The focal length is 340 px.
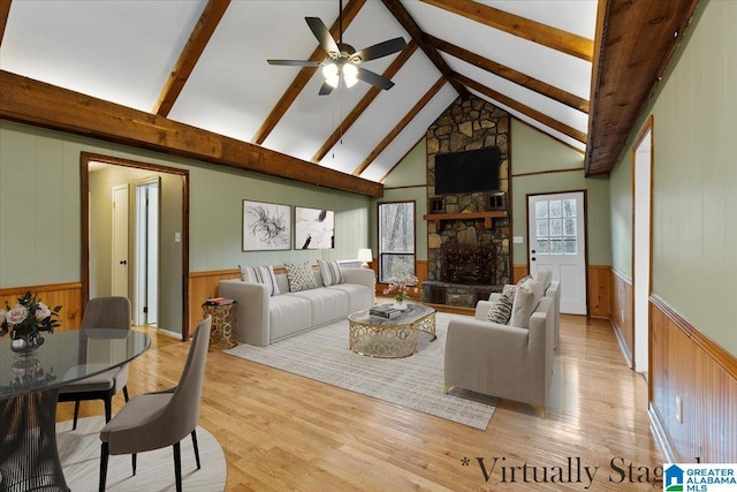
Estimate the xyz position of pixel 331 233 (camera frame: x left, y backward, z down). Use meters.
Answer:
(0.76, -6.83, -0.26)

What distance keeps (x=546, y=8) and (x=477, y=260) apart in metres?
4.58

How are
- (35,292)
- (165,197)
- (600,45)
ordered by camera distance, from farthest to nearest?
1. (165,197)
2. (35,292)
3. (600,45)

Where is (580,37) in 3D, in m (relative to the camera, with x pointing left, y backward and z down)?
(-1.69, -2.68, -1.66)

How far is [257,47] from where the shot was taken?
375 centimetres

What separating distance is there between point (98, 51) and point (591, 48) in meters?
4.20

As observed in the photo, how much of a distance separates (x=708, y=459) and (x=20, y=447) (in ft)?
10.3

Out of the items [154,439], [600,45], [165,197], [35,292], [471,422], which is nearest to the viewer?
[154,439]

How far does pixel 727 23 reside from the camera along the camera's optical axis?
4.20 feet

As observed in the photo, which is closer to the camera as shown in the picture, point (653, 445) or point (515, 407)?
point (653, 445)

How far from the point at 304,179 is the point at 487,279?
12.8 ft

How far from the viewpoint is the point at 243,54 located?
3730mm

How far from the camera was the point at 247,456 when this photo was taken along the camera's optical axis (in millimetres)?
2043

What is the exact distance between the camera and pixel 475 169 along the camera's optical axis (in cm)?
673

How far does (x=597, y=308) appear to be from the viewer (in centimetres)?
564

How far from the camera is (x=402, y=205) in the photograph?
776 cm

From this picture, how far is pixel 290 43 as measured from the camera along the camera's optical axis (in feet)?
12.9

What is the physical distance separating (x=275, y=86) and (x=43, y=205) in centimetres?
274

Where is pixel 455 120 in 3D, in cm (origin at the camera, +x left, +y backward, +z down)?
(-181, -701, -261)

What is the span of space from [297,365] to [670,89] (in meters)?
3.66

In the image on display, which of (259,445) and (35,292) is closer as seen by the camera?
(259,445)

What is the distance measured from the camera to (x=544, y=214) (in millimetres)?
6141

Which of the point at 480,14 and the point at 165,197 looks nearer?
the point at 480,14
